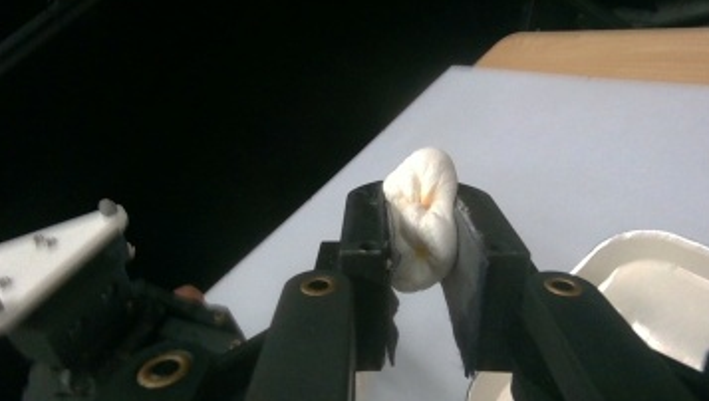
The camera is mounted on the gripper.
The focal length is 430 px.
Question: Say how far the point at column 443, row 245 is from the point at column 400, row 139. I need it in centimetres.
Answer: About 40.8 centimetres

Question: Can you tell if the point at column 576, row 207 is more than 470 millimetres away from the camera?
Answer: No

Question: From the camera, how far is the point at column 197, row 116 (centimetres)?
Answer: About 88.9 centimetres

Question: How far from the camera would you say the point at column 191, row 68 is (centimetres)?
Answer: About 86.8 centimetres

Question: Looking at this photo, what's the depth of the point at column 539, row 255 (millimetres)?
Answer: About 284 millimetres

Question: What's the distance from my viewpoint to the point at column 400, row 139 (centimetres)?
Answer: About 49.1 centimetres

